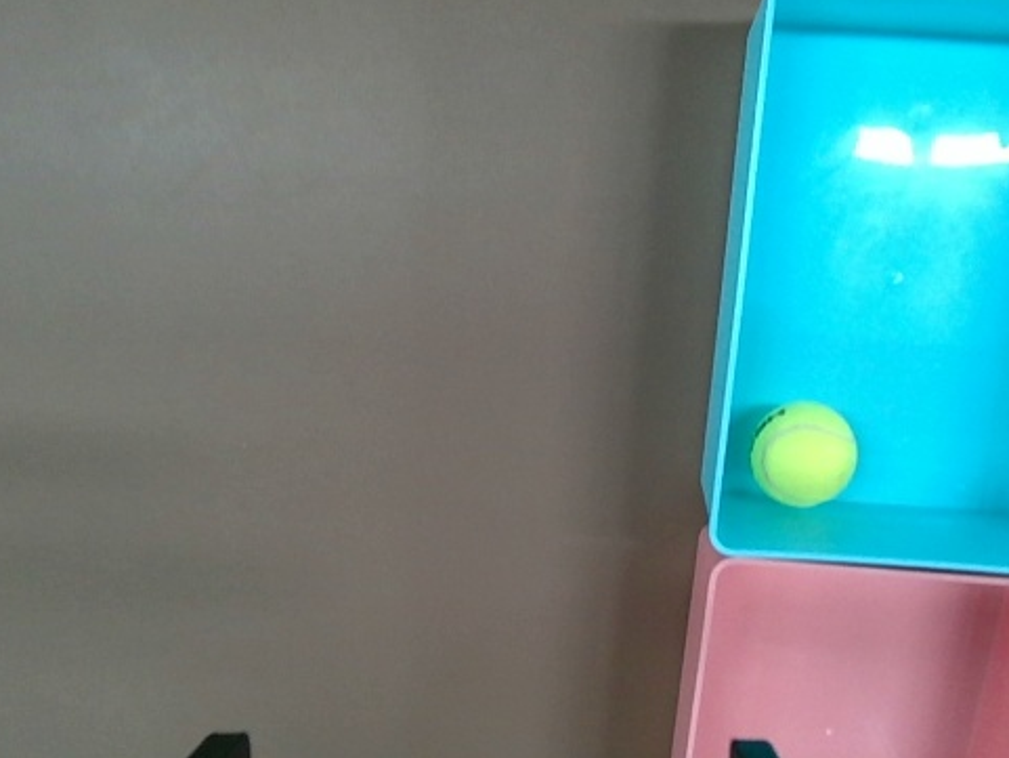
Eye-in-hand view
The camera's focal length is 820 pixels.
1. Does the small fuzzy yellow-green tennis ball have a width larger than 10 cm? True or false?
false
